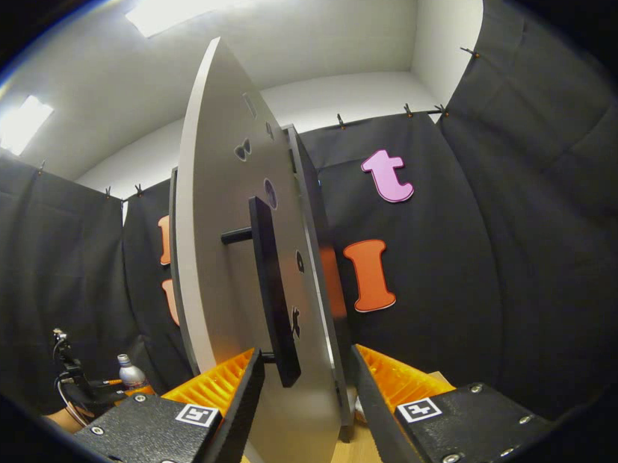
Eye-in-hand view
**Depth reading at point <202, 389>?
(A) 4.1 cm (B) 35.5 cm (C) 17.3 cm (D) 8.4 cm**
(D) 8.4 cm

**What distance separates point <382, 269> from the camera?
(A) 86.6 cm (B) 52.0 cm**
(A) 86.6 cm

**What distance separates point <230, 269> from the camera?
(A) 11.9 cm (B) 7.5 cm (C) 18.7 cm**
(C) 18.7 cm

